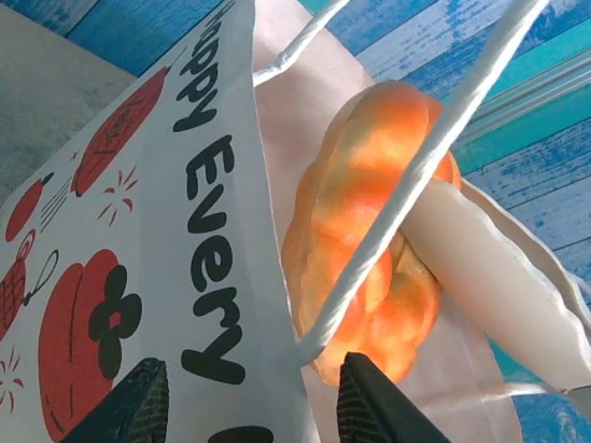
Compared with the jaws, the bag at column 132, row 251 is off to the left.
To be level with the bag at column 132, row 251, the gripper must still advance 50 millimetres.
